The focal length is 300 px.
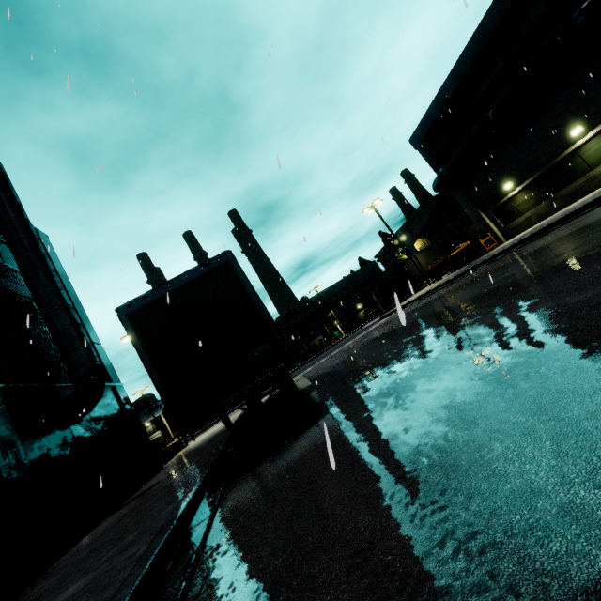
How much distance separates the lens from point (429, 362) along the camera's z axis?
5070 mm

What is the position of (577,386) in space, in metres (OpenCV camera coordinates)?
(1.97, 0.61, 2.13)

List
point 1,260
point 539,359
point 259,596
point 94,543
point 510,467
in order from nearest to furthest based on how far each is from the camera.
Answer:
point 510,467 < point 259,596 < point 539,359 < point 94,543 < point 1,260

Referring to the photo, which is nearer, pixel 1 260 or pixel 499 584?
pixel 499 584

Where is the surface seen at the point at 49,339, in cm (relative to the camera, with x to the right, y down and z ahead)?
(-1054, 164, 1261)

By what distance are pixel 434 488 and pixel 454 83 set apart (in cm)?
2449

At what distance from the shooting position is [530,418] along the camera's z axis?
2.12m

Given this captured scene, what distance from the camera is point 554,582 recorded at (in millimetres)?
1139

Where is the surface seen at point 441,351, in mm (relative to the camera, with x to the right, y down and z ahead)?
(2454, 889, 5219)

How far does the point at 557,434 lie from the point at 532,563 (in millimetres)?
884

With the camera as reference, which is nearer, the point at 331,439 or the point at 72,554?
the point at 331,439

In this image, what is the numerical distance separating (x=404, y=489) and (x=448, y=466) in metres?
0.37

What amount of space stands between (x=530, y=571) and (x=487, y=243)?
27.6m

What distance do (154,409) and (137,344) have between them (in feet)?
174

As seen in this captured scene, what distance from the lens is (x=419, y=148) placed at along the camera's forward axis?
78.7 feet

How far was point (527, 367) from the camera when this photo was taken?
2840mm

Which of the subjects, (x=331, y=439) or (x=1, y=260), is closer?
(x=331, y=439)

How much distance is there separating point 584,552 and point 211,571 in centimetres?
300

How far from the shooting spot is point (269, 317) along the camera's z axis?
6344mm

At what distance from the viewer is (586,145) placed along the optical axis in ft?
50.8

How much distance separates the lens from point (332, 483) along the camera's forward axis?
3.03 m

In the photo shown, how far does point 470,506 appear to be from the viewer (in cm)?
171

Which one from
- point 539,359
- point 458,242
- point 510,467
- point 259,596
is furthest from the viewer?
point 458,242
